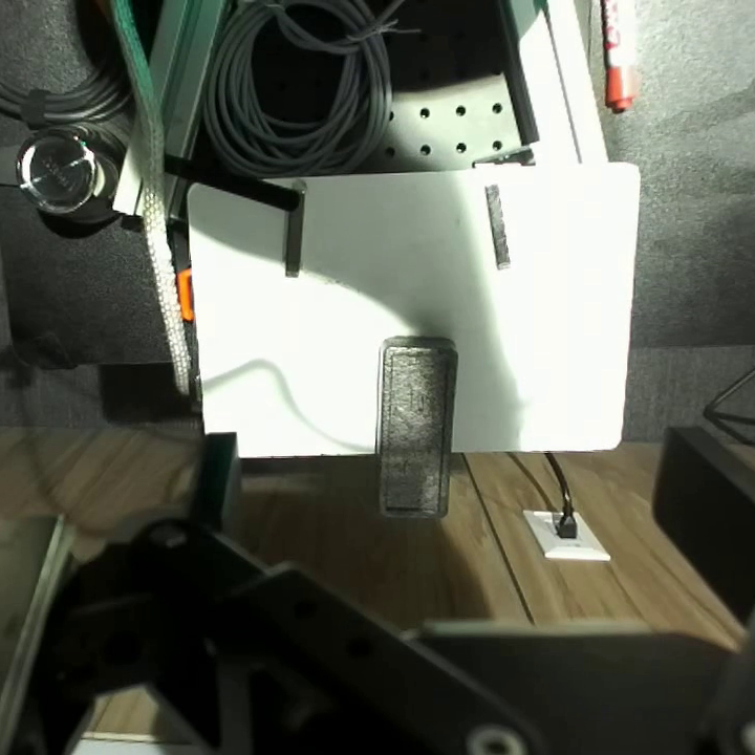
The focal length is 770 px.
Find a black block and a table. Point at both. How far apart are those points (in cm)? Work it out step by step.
Black block: pixel (417, 426), depth ≈ 55.9 cm
Table: pixel (274, 325), depth ≈ 55.0 cm
Difference in the image plane ≈ 12.7 cm
Depth difference = 55.9 - 55.0 = 0.9 cm
Total distance = sqrt(difference in the image plane^2 + depth difference^2) = sqrt(12.7^2 + 0.9^2) = 12.7 cm
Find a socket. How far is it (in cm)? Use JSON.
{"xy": [585, 546], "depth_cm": 108.2}
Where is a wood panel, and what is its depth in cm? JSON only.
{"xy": [316, 514], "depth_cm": 118.0}
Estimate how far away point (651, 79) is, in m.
0.56
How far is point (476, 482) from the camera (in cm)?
131.9
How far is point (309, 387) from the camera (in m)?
0.56
